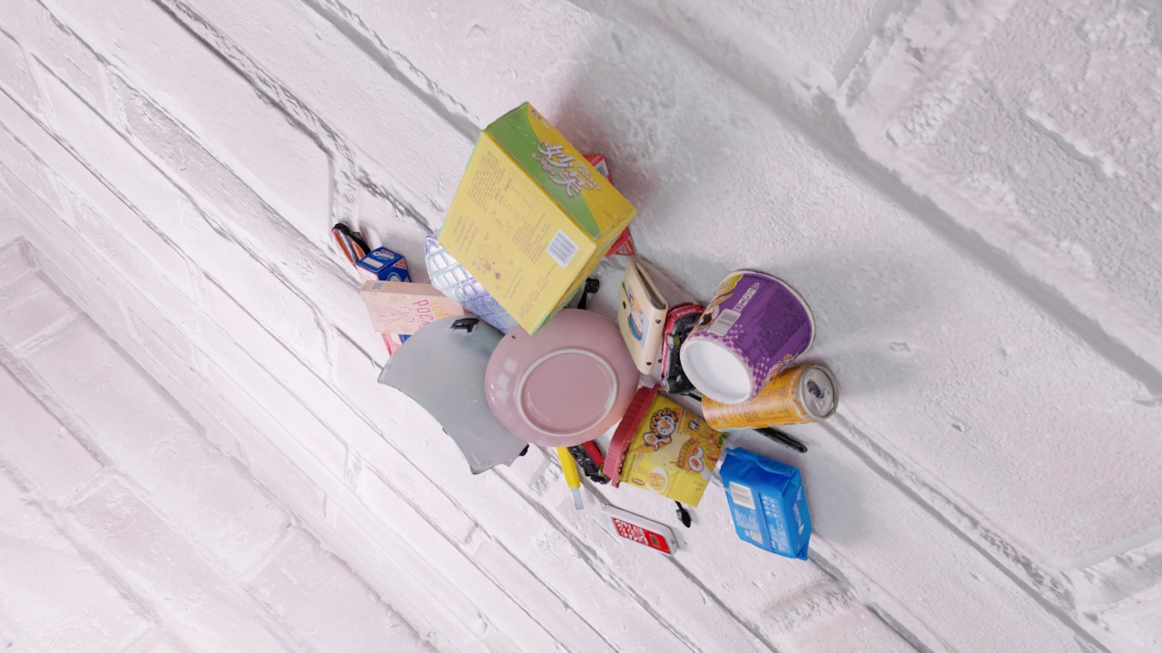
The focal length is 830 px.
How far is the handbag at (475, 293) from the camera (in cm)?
106.0
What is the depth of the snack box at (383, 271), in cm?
131.1
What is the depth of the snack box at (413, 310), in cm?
122.3
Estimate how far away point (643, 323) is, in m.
0.915
